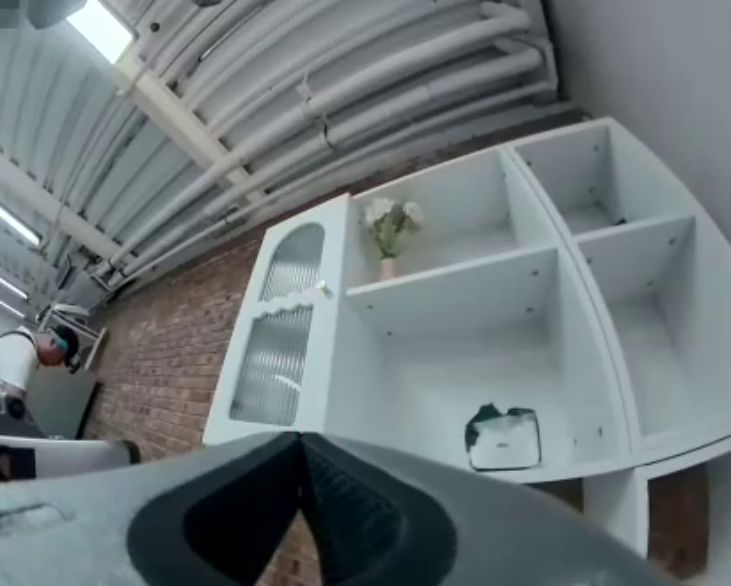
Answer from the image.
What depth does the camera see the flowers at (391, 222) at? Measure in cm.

64.9 cm

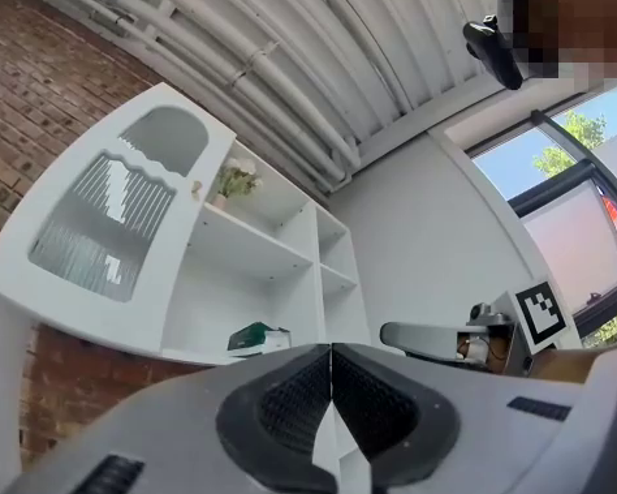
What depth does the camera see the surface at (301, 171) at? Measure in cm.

152.5 cm

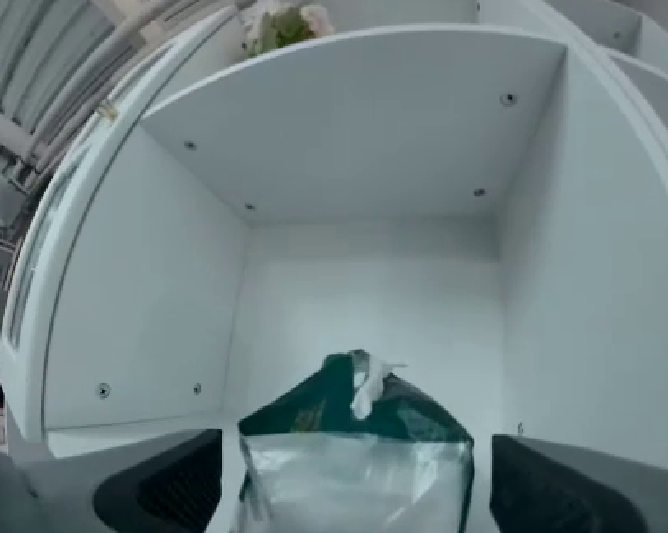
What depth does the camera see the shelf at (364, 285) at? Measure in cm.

34.3 cm

